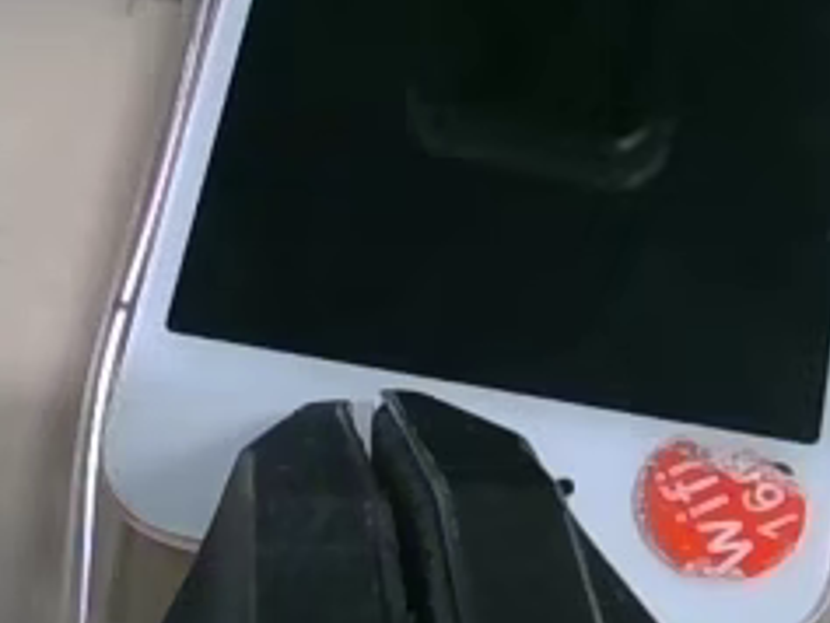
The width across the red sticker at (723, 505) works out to 12 mm.
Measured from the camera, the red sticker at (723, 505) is 103 mm away.
